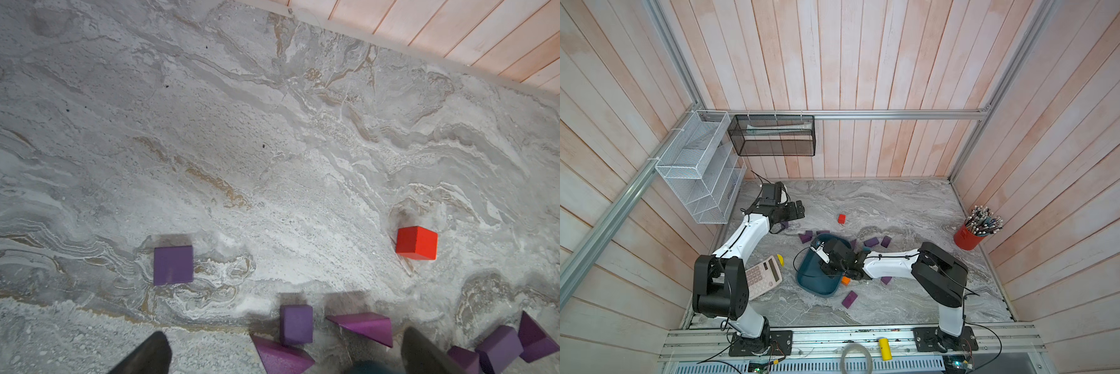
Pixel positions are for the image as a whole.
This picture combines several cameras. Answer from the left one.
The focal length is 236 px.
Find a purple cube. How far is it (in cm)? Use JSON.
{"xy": [296, 325], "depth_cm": 21.8}
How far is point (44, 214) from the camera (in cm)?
18.9
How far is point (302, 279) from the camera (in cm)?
24.2
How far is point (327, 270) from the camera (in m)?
0.252
